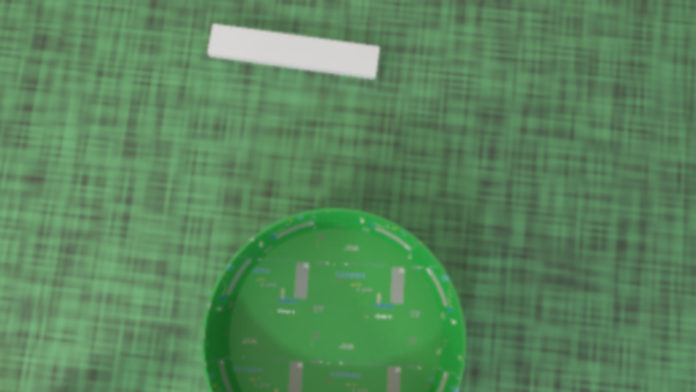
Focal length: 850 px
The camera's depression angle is 84°.
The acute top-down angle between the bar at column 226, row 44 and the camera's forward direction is 80°.
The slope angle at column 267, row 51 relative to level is 1°.
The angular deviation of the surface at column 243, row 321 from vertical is 90°.
